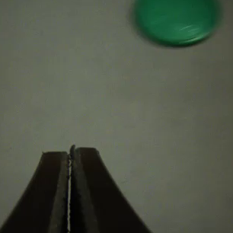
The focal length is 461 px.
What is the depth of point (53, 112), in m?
0.419
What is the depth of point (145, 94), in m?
0.423
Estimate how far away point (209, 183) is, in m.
0.371
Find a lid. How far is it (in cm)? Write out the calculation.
Position in the image: (177, 12)
Endpoints: (133, 12), (220, 12)
Size in pixels = 220 - 133 = 87 px
Actual size ~ 8.6 cm
Depth = focal length * actual size / size in pixels = 461 * 8.6 / 87 = 45.6 cm
